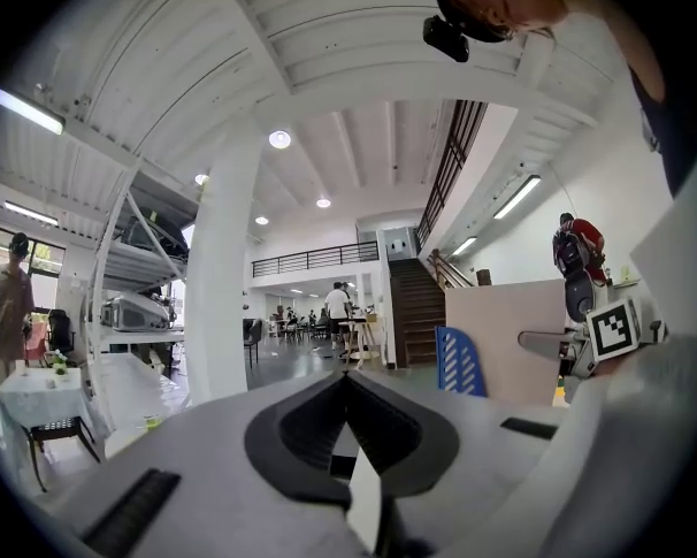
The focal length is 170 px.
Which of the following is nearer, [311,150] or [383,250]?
[383,250]

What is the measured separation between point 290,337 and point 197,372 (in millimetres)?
5006

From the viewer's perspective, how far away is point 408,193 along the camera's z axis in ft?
21.712

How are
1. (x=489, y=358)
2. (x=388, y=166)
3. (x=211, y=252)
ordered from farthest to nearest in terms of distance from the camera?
1. (x=388, y=166)
2. (x=211, y=252)
3. (x=489, y=358)

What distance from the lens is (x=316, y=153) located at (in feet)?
16.838

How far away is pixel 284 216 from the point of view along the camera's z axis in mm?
6875

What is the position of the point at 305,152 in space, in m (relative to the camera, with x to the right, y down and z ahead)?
(-1.376, -4.112, 4.821)

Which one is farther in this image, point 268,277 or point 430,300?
point 268,277

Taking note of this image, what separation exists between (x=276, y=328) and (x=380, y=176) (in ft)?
22.669

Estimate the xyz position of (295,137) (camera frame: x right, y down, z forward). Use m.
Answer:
(-1.556, -4.195, 4.183)

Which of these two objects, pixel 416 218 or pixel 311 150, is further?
pixel 416 218

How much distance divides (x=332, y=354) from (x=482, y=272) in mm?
3105

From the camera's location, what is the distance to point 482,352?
10.71 inches

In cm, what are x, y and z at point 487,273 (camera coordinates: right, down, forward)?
(202.4, -9.0, 215.9)

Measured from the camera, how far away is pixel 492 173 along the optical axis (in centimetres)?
165.2

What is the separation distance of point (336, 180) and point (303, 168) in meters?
1.529

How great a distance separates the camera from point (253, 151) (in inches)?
43.02

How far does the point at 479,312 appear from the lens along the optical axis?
286 mm

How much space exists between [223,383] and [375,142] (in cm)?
689.9

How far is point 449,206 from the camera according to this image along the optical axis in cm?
301.2

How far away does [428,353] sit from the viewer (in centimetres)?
250.6

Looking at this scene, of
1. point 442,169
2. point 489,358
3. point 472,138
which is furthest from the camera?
point 442,169

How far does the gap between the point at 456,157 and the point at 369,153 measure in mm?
3953
